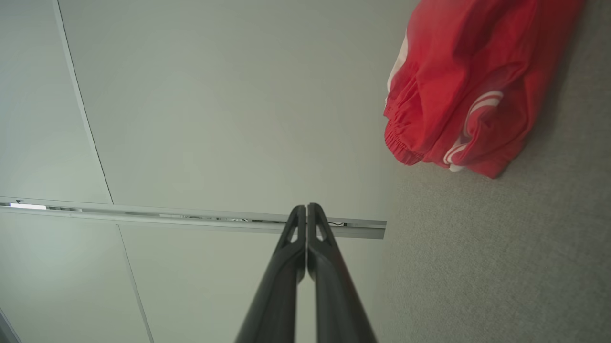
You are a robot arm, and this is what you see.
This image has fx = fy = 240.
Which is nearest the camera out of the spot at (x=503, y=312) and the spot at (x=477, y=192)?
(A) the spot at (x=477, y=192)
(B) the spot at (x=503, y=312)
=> (B)
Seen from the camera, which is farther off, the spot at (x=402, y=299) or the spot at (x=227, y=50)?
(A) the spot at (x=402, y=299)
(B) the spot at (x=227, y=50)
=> (B)
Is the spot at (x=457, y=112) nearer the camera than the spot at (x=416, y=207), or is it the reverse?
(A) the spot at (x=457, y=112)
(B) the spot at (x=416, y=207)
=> (A)
